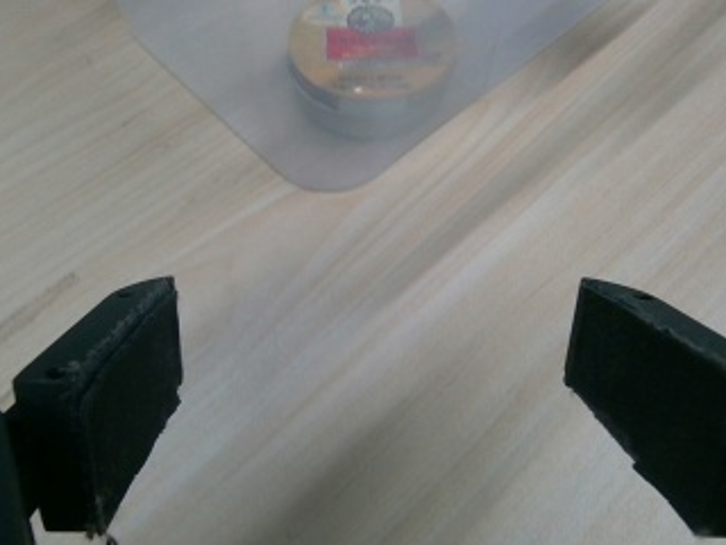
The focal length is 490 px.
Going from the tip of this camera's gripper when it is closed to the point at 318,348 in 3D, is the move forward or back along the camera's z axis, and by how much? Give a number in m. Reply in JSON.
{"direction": "forward", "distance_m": 0.060}

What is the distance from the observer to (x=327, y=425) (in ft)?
0.53

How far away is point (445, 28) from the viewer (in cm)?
23.0

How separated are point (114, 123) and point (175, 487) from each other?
16.4 cm

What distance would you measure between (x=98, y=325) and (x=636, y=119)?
0.23 metres

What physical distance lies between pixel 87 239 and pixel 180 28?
12.9 cm

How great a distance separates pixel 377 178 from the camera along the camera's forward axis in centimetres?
20.6

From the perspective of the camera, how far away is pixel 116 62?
0.789ft

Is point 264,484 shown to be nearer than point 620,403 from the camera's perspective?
No

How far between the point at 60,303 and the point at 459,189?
0.16 metres

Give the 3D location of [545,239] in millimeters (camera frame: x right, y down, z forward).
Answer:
(69, -13, 193)

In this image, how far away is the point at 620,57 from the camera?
23.6cm

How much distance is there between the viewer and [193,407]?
6.49 inches

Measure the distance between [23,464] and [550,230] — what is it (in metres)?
0.18

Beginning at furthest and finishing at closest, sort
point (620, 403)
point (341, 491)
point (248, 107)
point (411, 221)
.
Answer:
point (248, 107)
point (411, 221)
point (341, 491)
point (620, 403)

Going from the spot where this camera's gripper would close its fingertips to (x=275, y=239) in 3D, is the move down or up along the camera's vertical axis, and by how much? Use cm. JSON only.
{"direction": "up", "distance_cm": 2.1}

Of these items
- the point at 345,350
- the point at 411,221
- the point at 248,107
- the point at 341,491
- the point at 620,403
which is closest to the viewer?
the point at 620,403

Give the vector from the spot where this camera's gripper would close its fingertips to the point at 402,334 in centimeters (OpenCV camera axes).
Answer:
(1.2, 1.5, 6.2)

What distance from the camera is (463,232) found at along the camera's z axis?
194 mm

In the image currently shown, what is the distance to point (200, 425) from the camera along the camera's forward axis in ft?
0.53

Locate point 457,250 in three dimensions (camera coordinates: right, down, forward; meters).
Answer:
(0.036, -0.008, 0.191)

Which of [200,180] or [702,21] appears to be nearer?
[200,180]

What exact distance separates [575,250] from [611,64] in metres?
0.10

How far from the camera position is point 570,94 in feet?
0.74

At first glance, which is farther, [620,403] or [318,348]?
[318,348]

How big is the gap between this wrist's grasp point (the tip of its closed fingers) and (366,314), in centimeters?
6.6

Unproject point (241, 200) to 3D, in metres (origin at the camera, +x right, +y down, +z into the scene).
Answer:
(-0.051, -0.030, 0.202)
